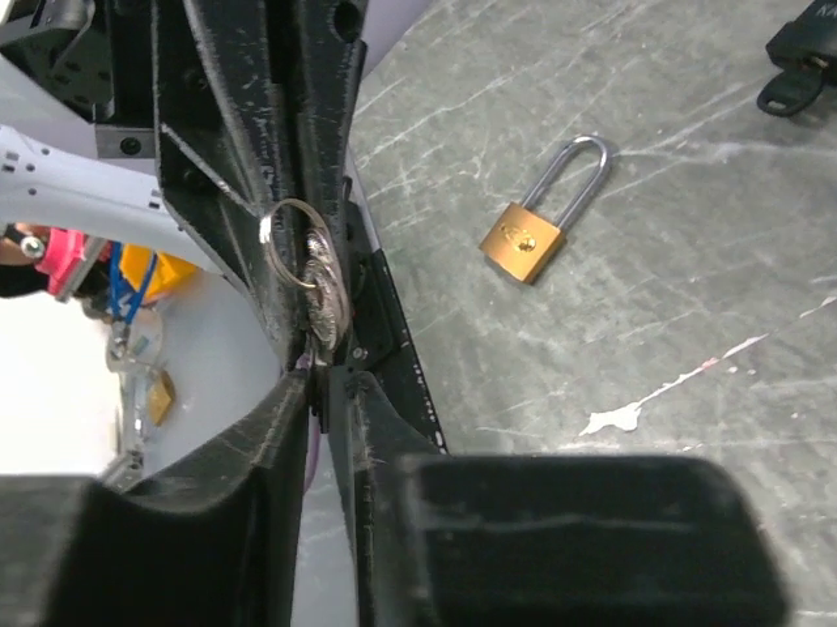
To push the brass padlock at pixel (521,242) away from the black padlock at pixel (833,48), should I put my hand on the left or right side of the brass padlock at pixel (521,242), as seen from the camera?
right
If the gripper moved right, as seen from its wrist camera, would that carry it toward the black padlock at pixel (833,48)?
yes
